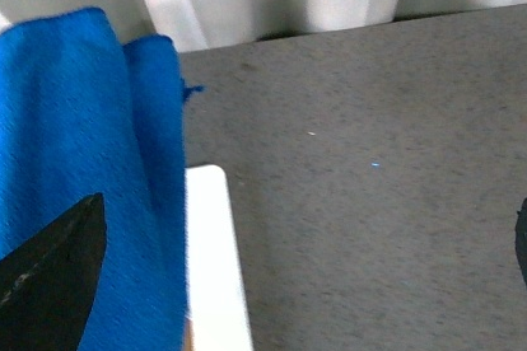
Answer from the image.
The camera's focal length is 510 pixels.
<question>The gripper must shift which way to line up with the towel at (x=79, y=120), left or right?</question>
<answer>That's left.</answer>
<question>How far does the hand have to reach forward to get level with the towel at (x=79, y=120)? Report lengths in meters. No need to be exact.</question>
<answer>Looks like 0.15 meters.</answer>
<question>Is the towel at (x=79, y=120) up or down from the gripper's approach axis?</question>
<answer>It's down.</answer>
